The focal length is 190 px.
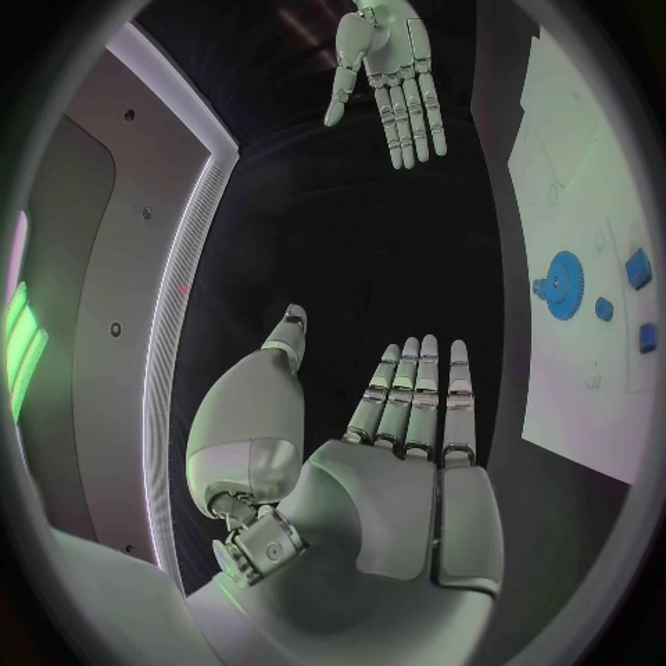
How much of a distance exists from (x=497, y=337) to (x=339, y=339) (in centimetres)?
47.7

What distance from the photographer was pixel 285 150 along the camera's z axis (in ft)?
2.716

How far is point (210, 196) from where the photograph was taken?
1.046 metres

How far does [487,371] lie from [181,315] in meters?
1.580

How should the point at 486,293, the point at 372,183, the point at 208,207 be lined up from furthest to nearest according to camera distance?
the point at 208,207, the point at 372,183, the point at 486,293

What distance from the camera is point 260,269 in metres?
0.748

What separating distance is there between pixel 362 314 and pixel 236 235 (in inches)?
29.82

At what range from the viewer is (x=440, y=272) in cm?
48.1

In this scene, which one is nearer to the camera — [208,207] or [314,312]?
[314,312]

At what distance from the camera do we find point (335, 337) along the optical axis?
23.19 inches

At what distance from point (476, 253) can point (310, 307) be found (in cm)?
54.7

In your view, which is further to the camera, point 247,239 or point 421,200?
point 247,239

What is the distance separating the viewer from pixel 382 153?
612mm

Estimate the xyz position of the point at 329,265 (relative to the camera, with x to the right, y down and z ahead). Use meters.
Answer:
(-0.024, -0.183, 0.628)

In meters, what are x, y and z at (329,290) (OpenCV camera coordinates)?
(-0.023, -0.111, 0.613)

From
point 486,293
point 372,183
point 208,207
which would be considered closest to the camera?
point 486,293

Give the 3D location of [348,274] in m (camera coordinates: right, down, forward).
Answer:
(0.040, -0.152, 0.597)

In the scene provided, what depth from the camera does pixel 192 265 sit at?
1017 mm

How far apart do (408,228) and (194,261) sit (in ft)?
4.206

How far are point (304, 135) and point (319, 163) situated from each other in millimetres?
263

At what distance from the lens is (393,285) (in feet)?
1.746

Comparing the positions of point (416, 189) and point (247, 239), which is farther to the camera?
point (247, 239)

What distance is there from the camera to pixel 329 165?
699 mm
